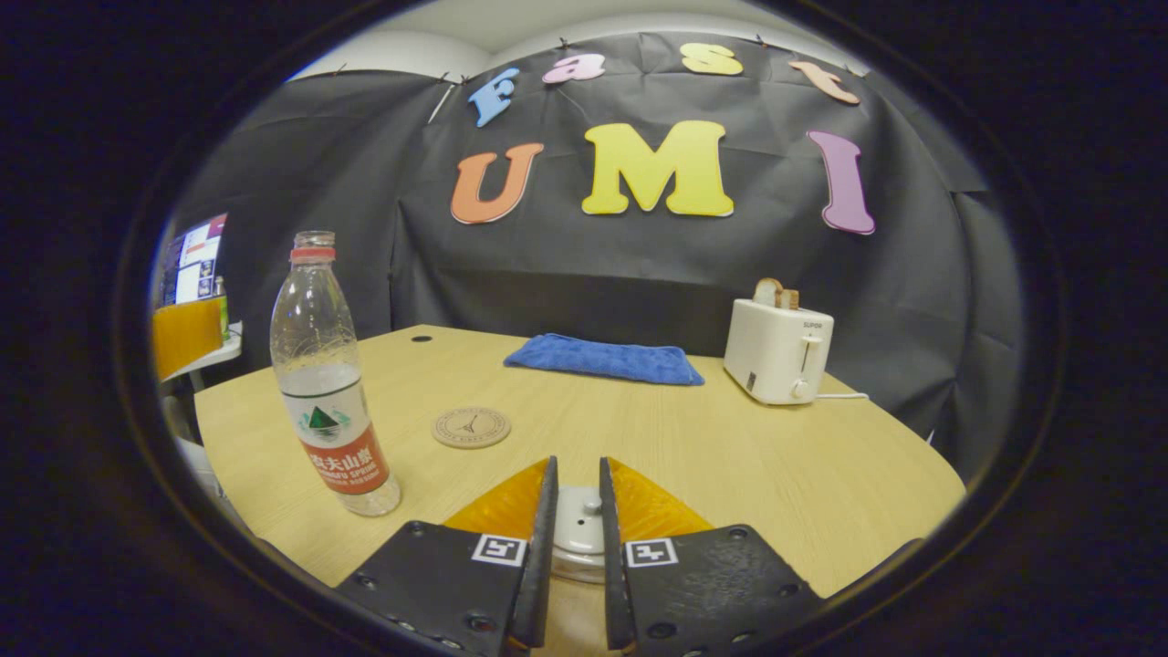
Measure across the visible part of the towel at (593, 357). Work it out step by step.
Physical size ≈ 34.6 cm
Edge pixels: (519, 349), (695, 368)
Size in pixels = √((695 − 519)² + (368 − 349)²) = 177 px
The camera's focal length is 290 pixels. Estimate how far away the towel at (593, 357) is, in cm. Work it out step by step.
Distance = focal length × physical size / size in pixels = 290 × 34.6 / 177 = 56.7 cm
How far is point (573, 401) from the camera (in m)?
0.393
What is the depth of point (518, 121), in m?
0.693
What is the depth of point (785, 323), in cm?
34.8
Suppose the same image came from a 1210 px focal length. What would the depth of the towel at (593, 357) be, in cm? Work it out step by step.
Distance = focal length × physical size / size in pixels = 1210 × 34.6 / 177 = 236.5 cm
